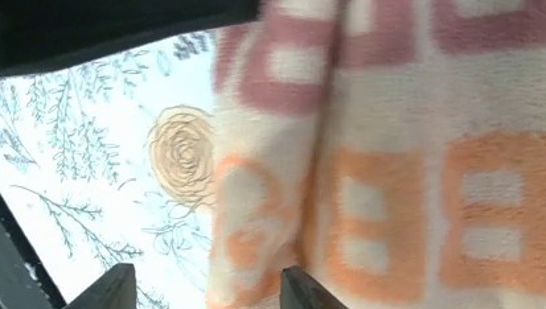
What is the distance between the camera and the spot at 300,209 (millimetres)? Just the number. 172
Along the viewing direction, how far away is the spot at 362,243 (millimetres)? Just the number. 167
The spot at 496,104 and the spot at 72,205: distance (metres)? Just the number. 0.184
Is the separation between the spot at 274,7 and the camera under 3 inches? No.
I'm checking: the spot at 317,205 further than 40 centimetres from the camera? No.
